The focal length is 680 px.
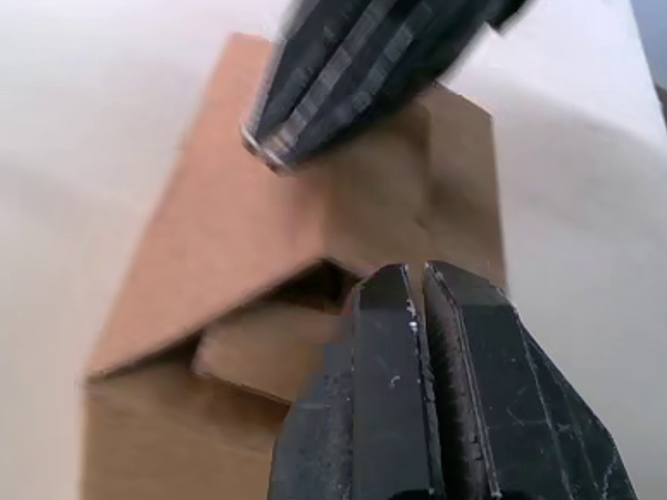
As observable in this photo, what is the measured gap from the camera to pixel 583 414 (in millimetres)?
66

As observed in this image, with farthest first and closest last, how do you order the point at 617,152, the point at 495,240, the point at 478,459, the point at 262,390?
the point at 617,152 → the point at 495,240 → the point at 262,390 → the point at 478,459

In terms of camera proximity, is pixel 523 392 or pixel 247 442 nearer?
pixel 523 392

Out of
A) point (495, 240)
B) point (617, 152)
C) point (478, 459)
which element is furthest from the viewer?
point (617, 152)

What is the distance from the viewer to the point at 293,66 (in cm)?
11.0

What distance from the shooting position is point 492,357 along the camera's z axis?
69 millimetres

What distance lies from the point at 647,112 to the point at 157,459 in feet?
1.16

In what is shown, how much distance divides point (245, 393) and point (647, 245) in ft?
0.77

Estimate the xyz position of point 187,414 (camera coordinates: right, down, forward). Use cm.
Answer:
(-2.2, 2.5, 10.4)

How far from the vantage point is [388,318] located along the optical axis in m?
0.08

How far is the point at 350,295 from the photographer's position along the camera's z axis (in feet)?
0.27

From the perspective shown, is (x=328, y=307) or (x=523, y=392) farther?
(x=328, y=307)

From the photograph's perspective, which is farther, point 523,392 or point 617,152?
point 617,152

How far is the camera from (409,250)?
0.12 m

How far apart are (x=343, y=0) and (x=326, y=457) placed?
0.265 ft

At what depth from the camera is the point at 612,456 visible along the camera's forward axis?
0.208 ft

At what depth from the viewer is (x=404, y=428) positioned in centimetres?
6.3

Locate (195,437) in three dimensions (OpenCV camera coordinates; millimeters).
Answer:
(-21, 28, 104)

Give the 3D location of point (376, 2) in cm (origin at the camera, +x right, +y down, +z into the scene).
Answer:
(0.7, -4.2, 11.4)

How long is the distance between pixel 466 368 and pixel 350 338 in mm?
13

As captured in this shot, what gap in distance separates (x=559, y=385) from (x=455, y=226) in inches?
2.57

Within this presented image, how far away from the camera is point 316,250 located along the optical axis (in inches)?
4.00

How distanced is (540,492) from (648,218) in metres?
0.28
